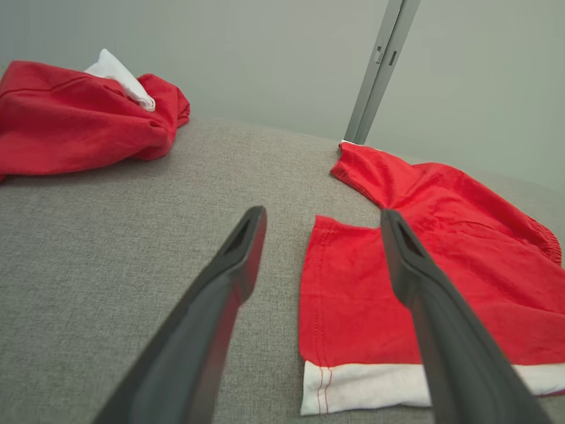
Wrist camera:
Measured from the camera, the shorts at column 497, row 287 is 23.5 centimetres away.
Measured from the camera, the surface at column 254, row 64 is 62.6 centimetres away.
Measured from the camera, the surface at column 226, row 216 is 25.6 centimetres away.
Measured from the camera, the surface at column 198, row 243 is 22.9 centimetres away.
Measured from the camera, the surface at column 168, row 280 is 20.2 centimetres away.
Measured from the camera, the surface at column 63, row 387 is 15.1 centimetres away.
